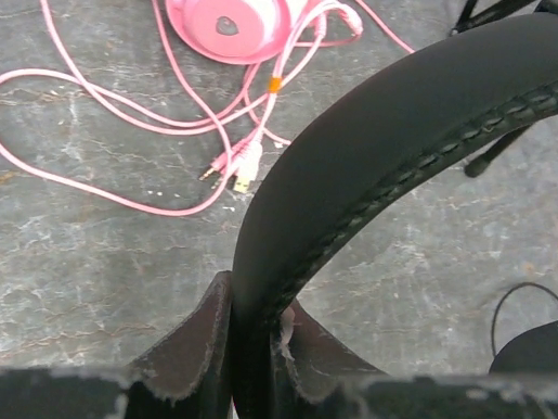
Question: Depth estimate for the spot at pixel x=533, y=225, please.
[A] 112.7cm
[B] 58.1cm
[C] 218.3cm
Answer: B

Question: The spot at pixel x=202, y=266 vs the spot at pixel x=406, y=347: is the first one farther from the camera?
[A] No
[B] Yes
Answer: A

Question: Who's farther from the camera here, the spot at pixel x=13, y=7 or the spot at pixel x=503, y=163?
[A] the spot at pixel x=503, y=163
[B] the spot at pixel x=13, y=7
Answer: A

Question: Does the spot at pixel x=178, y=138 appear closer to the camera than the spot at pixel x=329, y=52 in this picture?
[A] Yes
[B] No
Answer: A

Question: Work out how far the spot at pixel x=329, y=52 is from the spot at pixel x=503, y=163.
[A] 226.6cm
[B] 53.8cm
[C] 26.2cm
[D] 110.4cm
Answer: C

